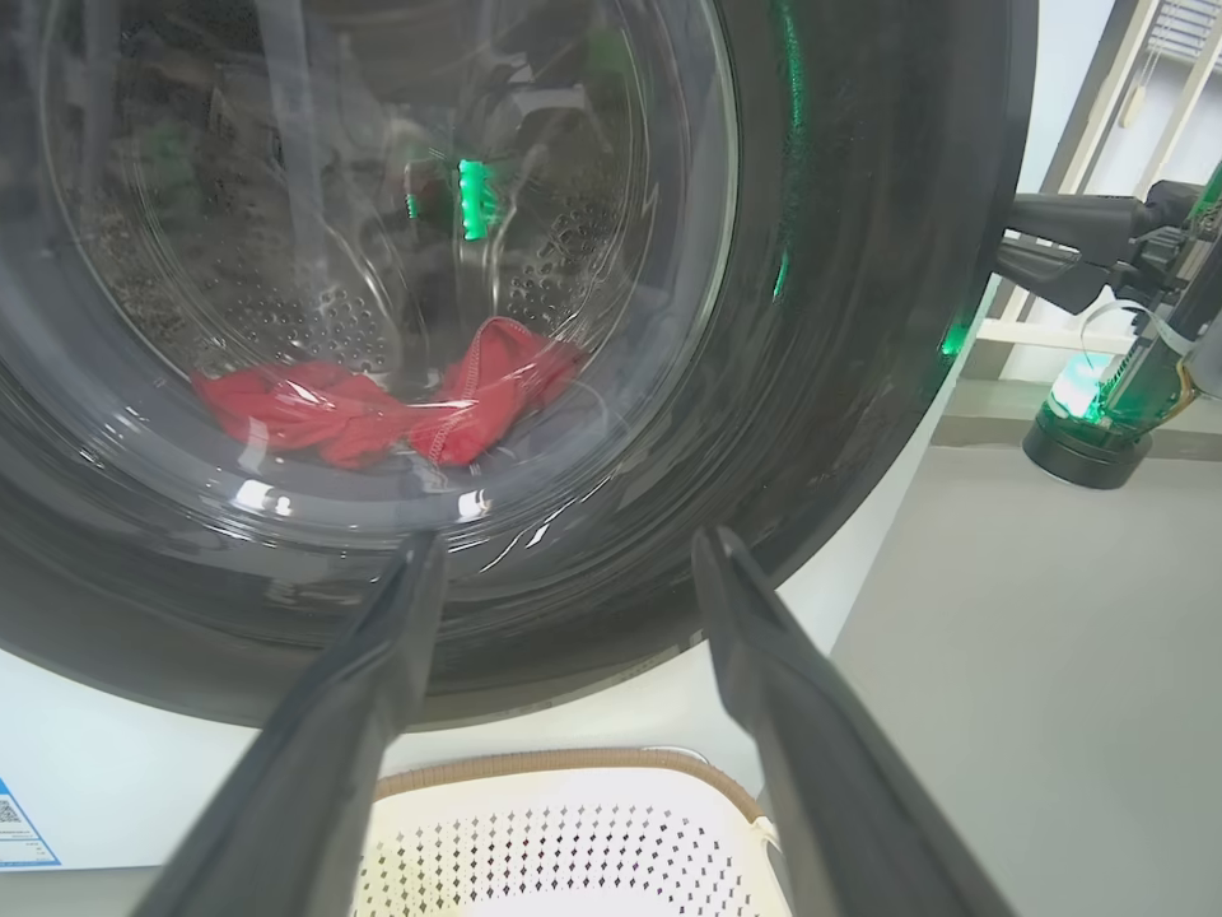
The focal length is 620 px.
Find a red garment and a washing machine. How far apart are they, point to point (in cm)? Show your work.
Red garment: pixel (299, 405), depth: about 34.8 cm
Washing machine: pixel (260, 284), depth: about 32.4 cm
Difference across the image: about 6.2 cm
Depth difference = 34.8 - 32.4 = 2.4 cm
Straight-line distance = sqrt(difference across the image^2 + depth difference^2) = sqrt(6.2^2 + 2.4^2) = 6.6 cm
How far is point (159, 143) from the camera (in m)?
0.28
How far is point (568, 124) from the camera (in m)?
0.28
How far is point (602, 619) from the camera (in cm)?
31.8
